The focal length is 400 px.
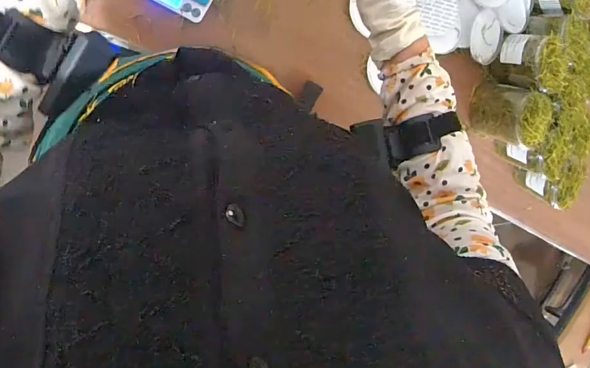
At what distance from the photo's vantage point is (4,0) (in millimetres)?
177

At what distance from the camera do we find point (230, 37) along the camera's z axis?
1.532 feet

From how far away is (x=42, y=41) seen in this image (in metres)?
0.207

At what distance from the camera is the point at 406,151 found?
15.22 inches

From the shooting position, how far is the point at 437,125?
37.1cm

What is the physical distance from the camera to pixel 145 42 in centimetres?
44.5

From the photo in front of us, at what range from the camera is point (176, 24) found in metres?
0.444

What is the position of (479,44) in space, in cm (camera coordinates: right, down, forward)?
(30.1, -19.4, 54.8)

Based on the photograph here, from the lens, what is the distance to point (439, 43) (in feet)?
1.732

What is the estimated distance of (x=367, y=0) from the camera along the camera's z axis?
368 millimetres
